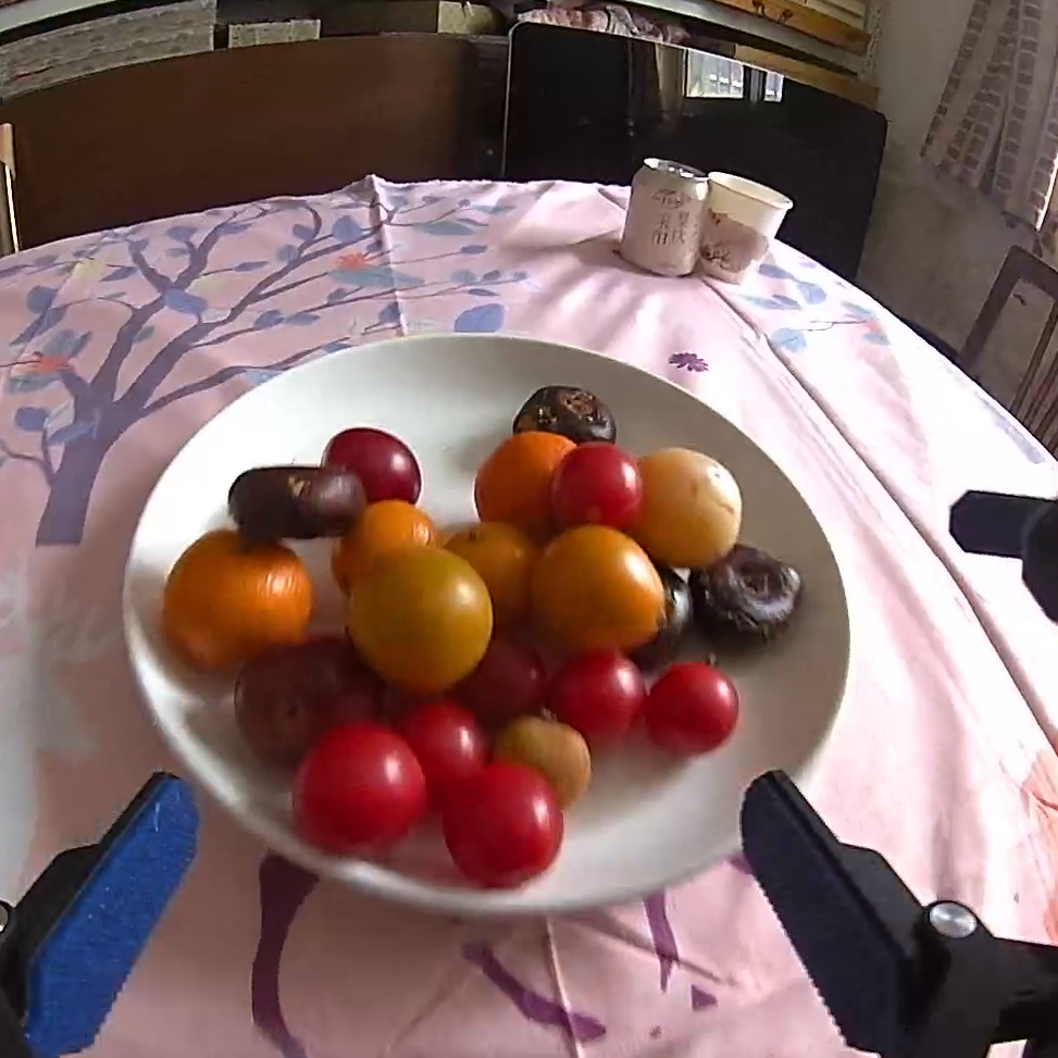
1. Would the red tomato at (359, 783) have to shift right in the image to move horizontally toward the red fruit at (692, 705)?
Yes
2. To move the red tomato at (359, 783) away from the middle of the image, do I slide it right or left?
Left
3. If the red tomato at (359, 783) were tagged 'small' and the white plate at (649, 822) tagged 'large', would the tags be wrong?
No
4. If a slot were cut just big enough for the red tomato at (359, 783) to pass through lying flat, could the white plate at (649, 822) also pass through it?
No
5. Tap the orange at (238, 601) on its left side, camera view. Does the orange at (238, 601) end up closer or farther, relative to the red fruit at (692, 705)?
Closer
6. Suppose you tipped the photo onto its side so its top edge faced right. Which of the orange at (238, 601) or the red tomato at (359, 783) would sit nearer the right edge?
The orange
